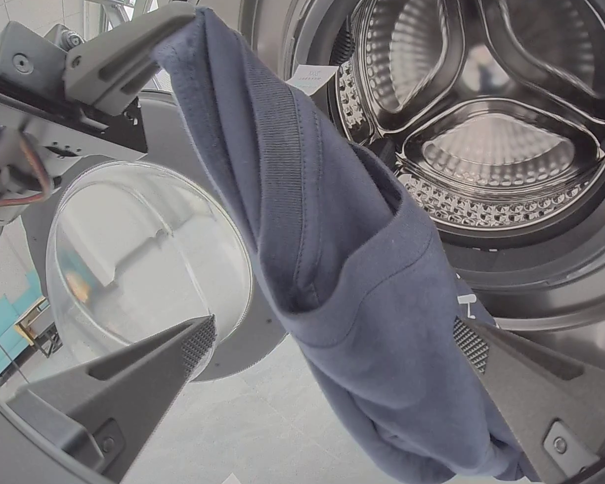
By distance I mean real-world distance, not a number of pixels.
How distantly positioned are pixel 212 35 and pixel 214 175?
6.2 centimetres

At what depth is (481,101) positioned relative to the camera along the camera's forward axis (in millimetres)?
326

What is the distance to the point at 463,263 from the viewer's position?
9.94 inches

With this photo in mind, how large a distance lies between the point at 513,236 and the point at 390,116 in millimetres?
360

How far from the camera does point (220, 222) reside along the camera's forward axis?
0.30m

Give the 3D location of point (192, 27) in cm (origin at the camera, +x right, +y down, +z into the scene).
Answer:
(-5.1, -8.9, 8.2)

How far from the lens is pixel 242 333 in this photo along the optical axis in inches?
15.06

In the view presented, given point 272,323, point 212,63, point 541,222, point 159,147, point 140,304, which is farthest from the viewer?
point 272,323

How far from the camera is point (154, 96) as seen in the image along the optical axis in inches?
9.58

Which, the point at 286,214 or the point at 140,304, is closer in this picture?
the point at 286,214

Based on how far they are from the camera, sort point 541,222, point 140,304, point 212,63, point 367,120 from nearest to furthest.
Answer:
point 212,63
point 541,222
point 140,304
point 367,120

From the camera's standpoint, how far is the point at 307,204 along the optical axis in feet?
0.34

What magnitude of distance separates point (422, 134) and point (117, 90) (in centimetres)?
51.3

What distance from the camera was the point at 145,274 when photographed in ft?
0.97

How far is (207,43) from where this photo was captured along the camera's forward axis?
0.09 m

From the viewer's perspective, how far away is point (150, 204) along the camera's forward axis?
27.6 cm

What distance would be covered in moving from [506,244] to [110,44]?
0.37 metres

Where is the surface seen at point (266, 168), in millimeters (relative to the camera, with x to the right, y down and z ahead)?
(-15, -29, 100)

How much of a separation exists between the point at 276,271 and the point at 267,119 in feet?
0.21

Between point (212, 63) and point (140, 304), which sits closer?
point (212, 63)

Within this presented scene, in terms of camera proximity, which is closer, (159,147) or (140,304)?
(159,147)

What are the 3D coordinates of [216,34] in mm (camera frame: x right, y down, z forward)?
(-40, -86, 85)

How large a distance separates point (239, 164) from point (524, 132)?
475 mm
